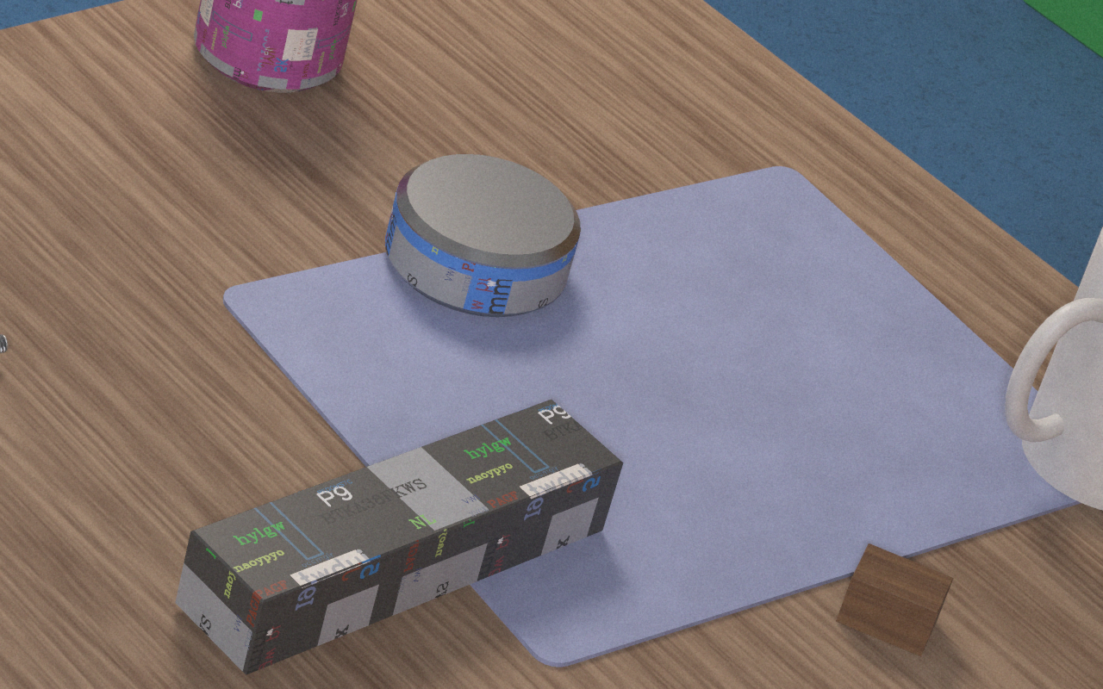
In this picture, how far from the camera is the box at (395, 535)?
4 ft from the camera.

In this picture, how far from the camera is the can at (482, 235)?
5 ft from the camera.

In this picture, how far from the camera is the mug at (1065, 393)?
5 ft from the camera.

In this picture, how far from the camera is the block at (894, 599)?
5 ft from the camera.

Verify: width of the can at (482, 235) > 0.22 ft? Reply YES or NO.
YES

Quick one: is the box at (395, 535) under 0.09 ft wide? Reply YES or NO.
NO

